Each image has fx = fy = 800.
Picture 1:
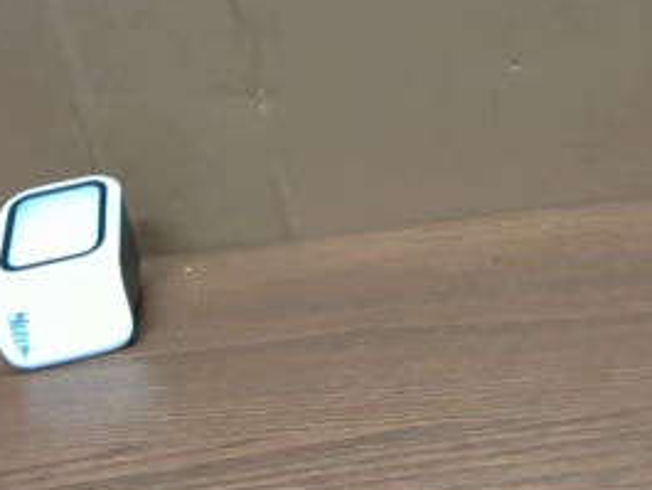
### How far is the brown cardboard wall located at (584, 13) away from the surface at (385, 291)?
Roughly 237 mm

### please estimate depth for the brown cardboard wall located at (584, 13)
Roughly 544 mm

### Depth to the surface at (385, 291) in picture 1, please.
Roughly 546 mm

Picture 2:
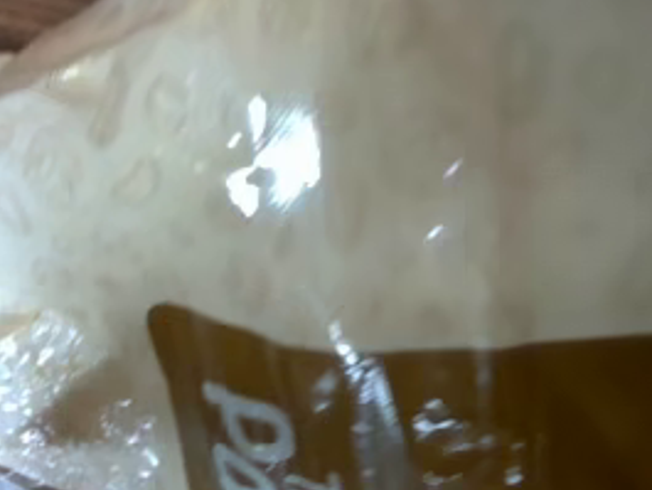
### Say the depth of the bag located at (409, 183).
Roughly 72 mm

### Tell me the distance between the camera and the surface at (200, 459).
Roughly 97 mm

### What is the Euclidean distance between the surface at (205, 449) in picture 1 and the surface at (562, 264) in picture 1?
Roughly 262 mm

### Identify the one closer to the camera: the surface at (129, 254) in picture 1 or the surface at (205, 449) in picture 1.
The surface at (205, 449) in picture 1

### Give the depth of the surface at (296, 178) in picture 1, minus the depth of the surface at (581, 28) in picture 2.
572 mm

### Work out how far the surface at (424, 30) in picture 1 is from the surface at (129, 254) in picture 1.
Roughly 268 mm

